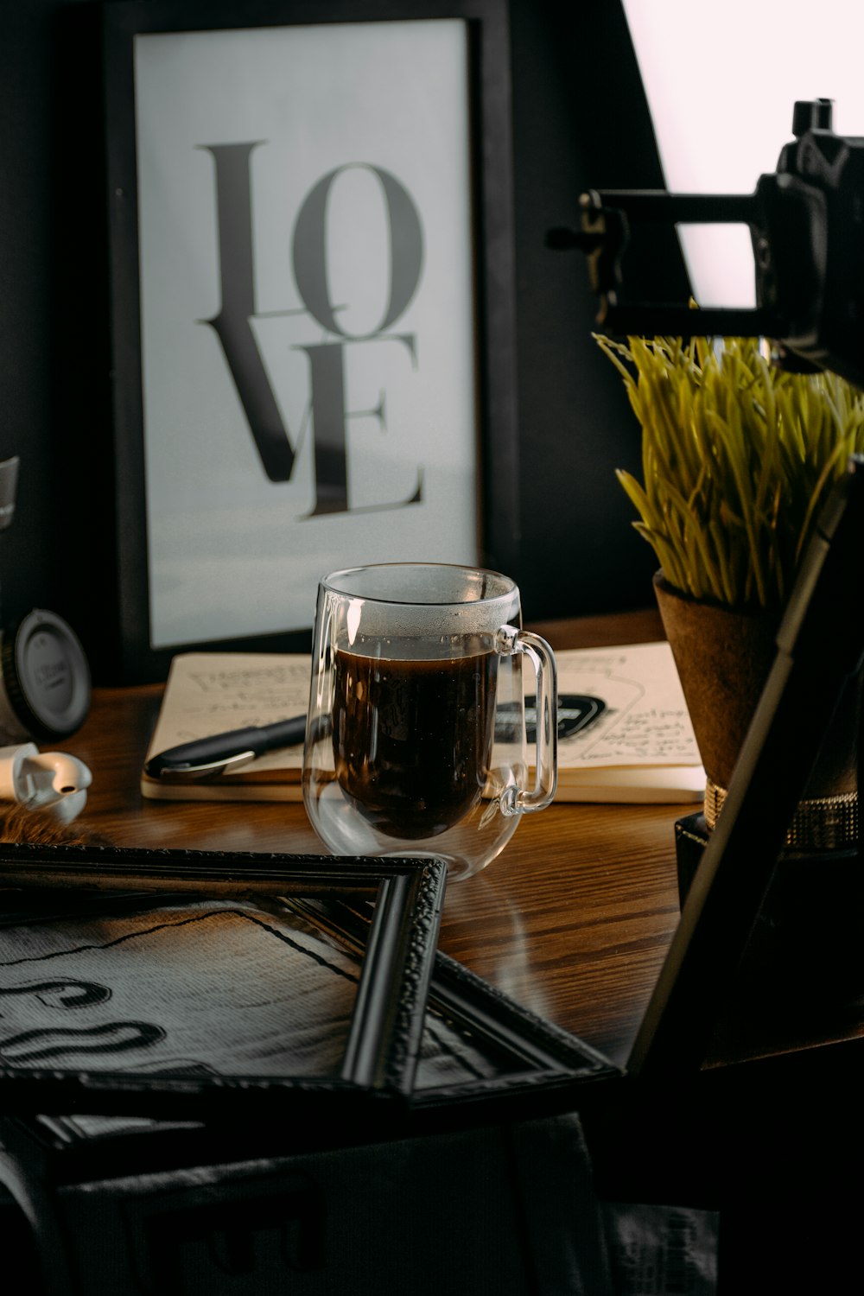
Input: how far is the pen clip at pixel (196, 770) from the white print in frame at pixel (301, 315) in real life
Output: 11 inches
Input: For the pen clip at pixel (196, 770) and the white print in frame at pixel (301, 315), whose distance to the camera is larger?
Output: the white print in frame
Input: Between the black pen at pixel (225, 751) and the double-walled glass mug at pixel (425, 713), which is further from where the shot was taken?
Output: the black pen
